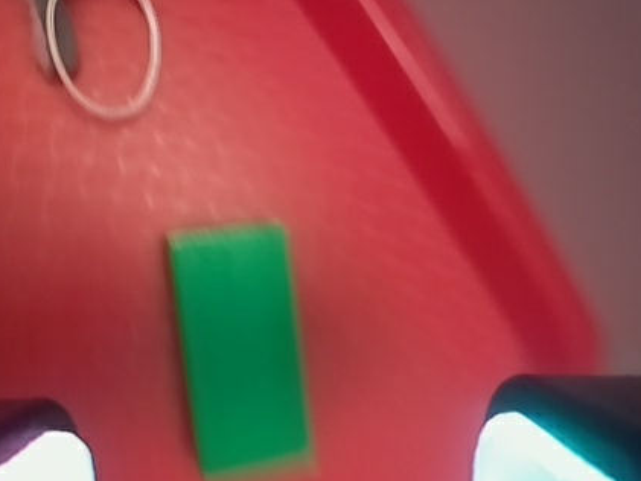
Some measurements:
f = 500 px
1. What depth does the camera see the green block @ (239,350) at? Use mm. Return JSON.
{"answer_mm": 141}
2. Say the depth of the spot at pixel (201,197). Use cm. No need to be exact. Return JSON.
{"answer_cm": 14}
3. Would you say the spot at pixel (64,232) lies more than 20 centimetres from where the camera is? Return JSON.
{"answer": false}
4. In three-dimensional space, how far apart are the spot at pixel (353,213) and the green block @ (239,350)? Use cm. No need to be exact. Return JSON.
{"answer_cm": 6}
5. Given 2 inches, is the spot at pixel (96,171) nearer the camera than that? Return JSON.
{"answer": false}
